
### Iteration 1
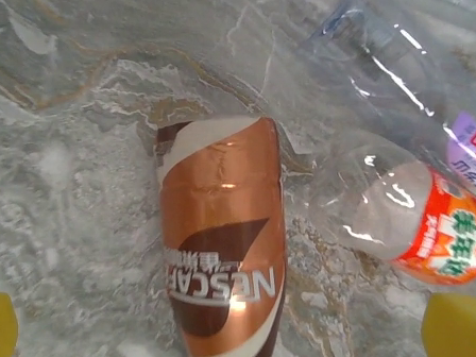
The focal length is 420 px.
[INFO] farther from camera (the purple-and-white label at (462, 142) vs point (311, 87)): point (311, 87)
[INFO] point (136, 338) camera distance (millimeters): 207
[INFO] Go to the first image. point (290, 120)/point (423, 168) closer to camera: point (423, 168)

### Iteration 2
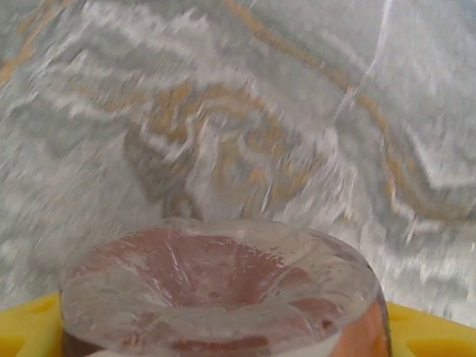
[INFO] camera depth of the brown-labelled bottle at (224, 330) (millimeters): 59
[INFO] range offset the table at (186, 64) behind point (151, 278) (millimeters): 31
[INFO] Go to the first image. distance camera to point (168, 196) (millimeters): 171
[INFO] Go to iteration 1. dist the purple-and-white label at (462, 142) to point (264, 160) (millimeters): 117

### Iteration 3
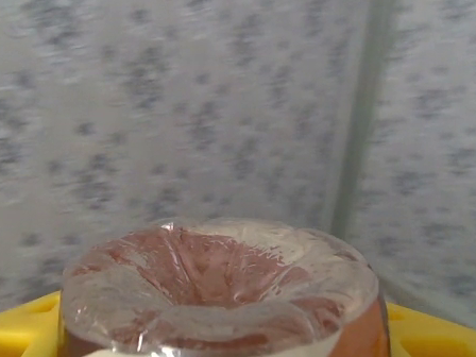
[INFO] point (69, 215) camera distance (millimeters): 302

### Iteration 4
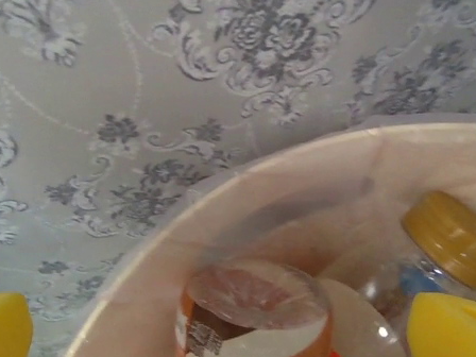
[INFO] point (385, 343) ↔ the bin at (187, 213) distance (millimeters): 111
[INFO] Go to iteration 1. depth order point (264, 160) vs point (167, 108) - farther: point (167, 108)
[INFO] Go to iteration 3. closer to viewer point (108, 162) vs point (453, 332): point (453, 332)
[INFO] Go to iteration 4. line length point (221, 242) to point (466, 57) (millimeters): 125
